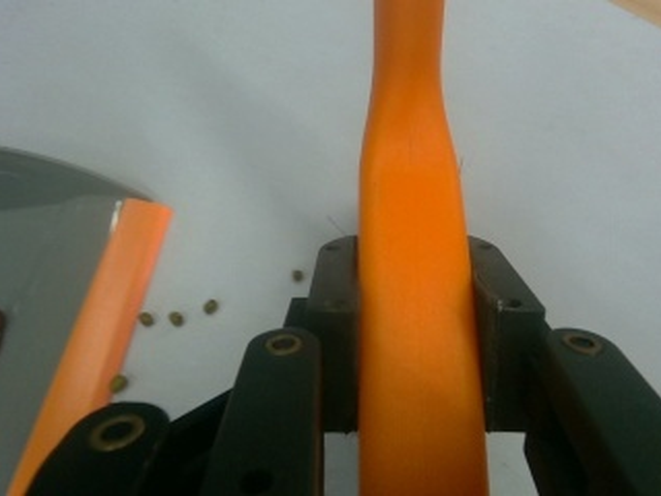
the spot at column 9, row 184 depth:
0.183 m.
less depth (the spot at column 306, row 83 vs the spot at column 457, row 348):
The spot at column 457, row 348.
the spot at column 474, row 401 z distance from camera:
0.076 m.
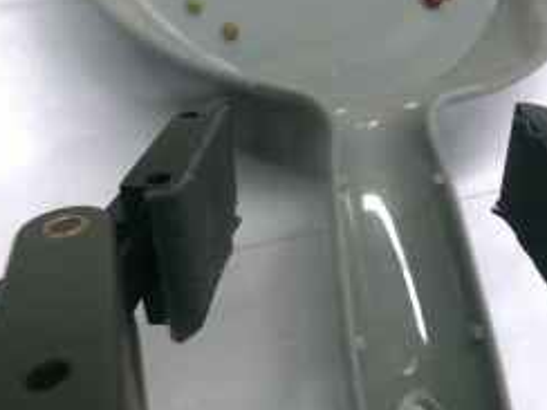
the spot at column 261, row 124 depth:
0.146 m.
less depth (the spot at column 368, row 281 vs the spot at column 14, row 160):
The spot at column 368, row 281.
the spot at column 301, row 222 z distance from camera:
0.137 m.
